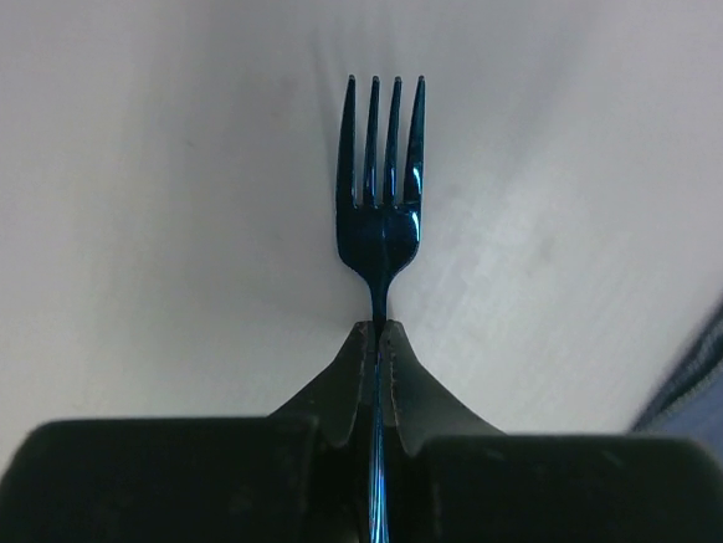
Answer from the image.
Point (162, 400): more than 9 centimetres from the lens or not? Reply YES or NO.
YES

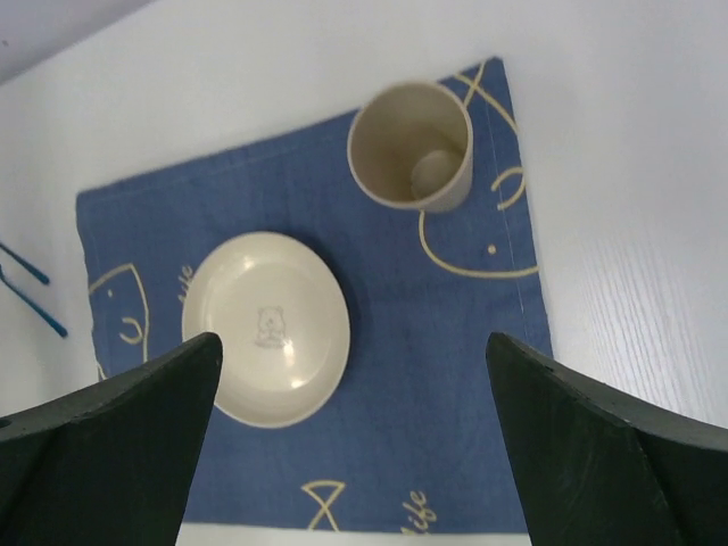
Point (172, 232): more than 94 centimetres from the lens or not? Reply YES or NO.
NO

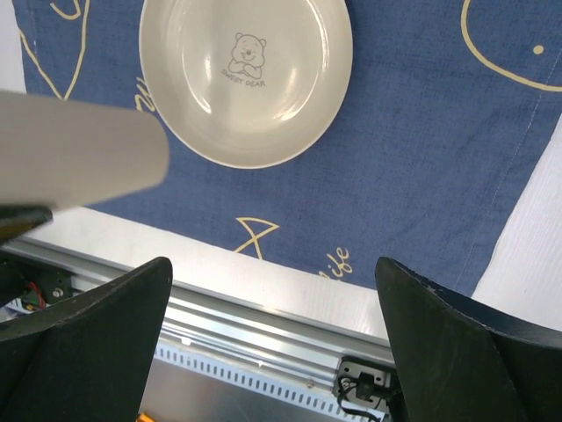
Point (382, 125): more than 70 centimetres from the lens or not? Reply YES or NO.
NO

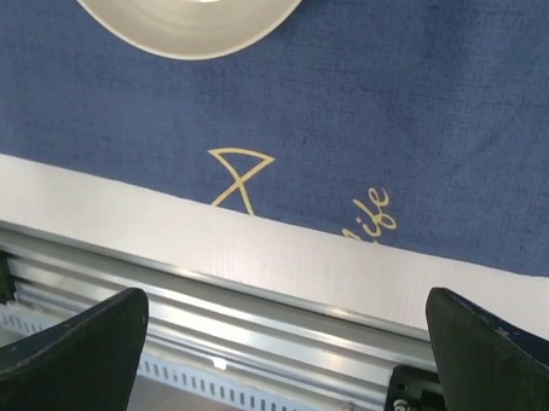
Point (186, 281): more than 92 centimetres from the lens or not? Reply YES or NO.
NO

